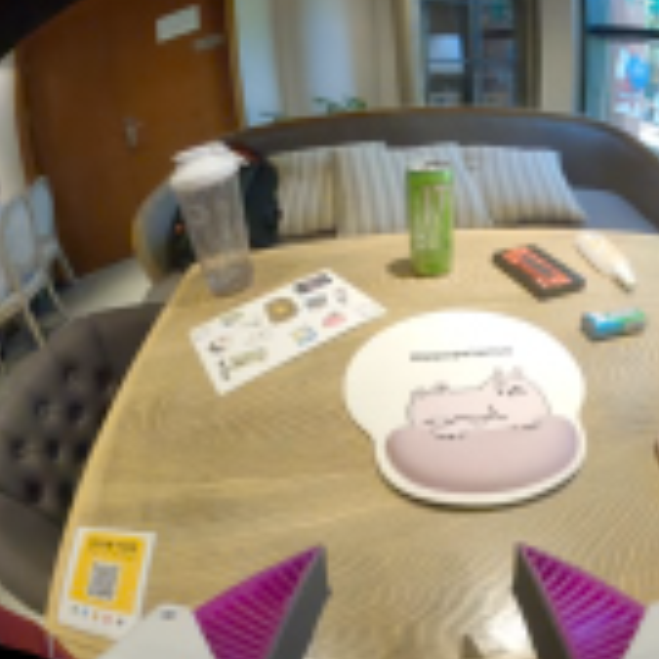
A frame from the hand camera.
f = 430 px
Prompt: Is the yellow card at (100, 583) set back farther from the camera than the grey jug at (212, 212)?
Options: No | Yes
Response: No

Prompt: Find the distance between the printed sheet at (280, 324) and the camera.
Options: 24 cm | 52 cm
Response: 52 cm

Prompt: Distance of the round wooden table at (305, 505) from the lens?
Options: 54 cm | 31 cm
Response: 31 cm

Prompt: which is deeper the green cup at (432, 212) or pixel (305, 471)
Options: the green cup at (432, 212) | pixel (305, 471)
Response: the green cup at (432, 212)

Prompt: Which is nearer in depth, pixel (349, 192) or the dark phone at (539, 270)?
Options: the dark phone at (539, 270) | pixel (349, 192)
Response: the dark phone at (539, 270)

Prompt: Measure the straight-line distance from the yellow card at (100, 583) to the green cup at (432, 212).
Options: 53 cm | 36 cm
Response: 53 cm

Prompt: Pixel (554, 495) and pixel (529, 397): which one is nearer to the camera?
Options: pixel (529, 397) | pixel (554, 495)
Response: pixel (554, 495)

